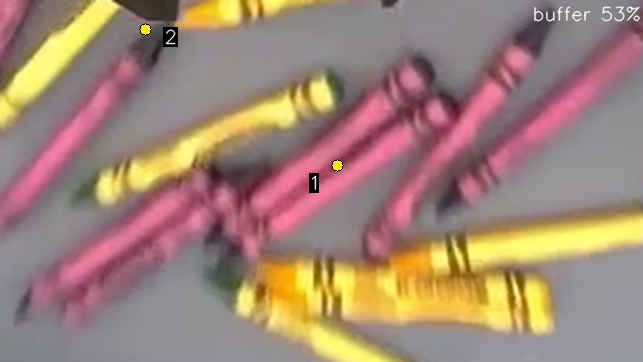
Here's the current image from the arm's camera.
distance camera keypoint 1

22.2 centimetres

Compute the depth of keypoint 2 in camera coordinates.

20.9 centimetres

